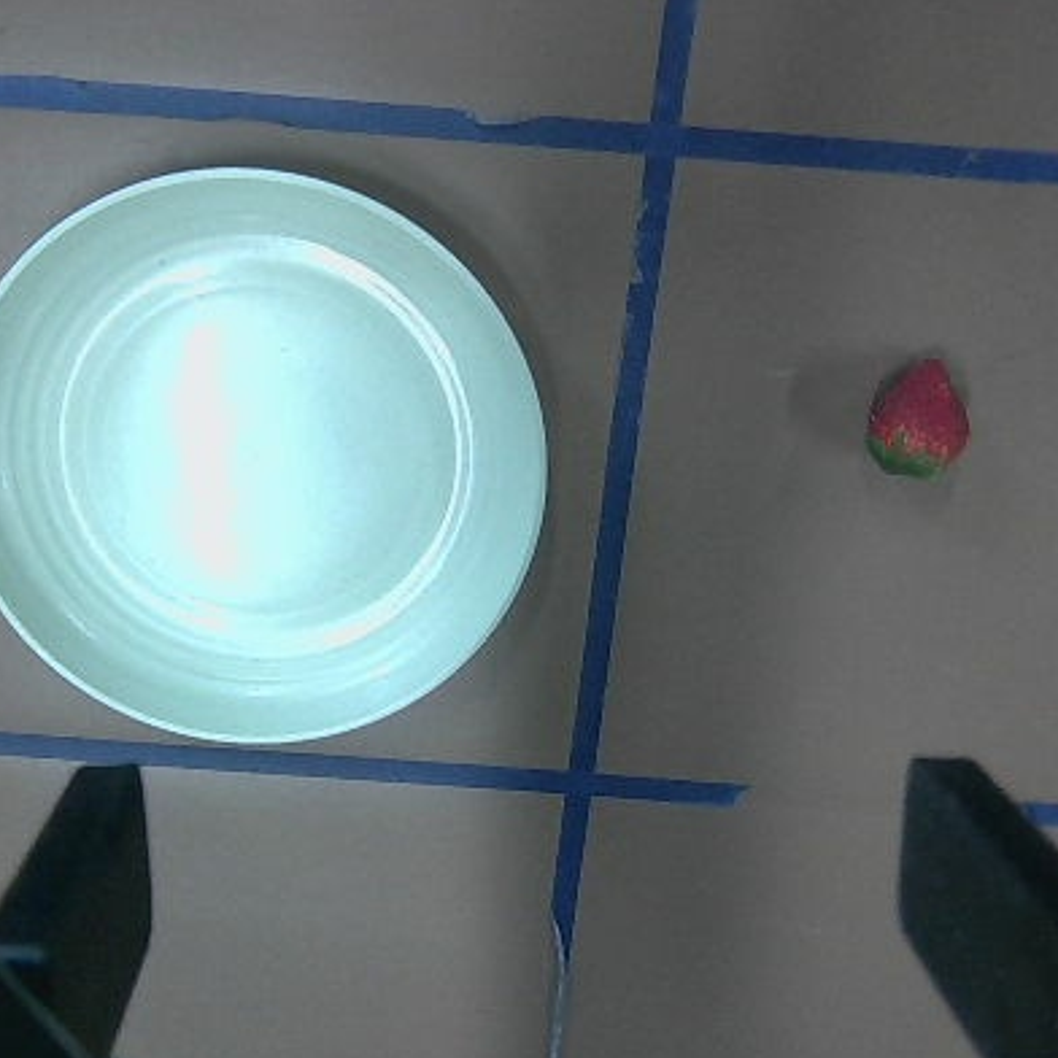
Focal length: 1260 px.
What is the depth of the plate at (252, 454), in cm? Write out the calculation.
Physical span ≈ 19.6 cm
Edge pixels: (246, 171), (246, 740)
Span in the image = 740 - 171 = 569 px
Depth = focal length * physical span / span in the image = 1260 * 19.6 / 569 = 43.4 cm
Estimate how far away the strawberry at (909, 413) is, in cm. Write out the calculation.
Physical span ≈ 3.3 cm
Edge pixels: (893, 380), (939, 471)
Span in the image = sqrt((939 - 893)^2 + (471 - 380)^2) = 102 px
Depth = focal length * physical span / span in the image = 1260 * 3.3 / 102 = 40.8 cm
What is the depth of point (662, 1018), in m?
0.510
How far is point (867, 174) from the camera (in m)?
0.408
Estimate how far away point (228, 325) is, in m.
0.418
